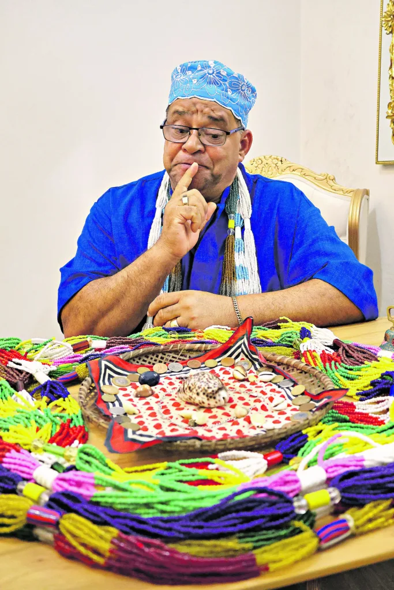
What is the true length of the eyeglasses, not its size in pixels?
0.16 meters.
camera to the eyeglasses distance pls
1.60 meters.
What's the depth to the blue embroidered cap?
1.58 meters.
